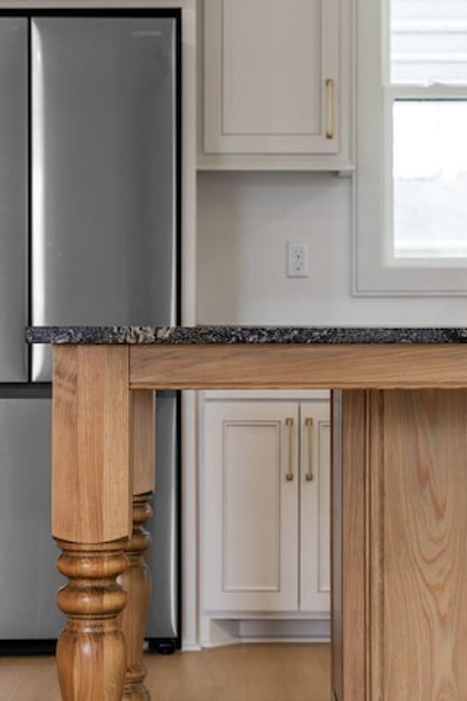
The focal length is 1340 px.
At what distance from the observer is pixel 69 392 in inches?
85.5

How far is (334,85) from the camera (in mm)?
4018

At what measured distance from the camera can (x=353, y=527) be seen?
2436 millimetres

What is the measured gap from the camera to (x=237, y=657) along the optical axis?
3.81 meters

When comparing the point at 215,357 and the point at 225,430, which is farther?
the point at 225,430

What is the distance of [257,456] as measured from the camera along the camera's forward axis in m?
3.95

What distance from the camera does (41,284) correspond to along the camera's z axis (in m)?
3.74

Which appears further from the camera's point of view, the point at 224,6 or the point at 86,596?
the point at 224,6

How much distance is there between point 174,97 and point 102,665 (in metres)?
1.97

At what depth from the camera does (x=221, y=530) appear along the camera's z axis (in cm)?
396

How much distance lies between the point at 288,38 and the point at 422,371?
2139 millimetres

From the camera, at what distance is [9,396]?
12.4 feet

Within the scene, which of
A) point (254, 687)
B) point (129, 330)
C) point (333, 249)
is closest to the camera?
point (129, 330)

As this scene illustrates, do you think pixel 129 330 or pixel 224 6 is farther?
pixel 224 6

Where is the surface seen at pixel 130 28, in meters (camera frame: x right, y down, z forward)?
(-0.29, -0.90, 3.73)

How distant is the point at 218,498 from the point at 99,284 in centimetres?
73

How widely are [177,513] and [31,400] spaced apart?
521mm

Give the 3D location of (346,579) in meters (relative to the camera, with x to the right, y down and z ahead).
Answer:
(0.21, 0.41, 2.45)

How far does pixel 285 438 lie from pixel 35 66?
1.29m

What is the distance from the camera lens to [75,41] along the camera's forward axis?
3724 millimetres

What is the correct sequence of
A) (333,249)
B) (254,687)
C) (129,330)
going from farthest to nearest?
(333,249) → (254,687) → (129,330)

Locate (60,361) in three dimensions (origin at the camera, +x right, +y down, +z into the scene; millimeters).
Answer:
(-278, 17, 2164)

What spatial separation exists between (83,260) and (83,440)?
1.62 metres
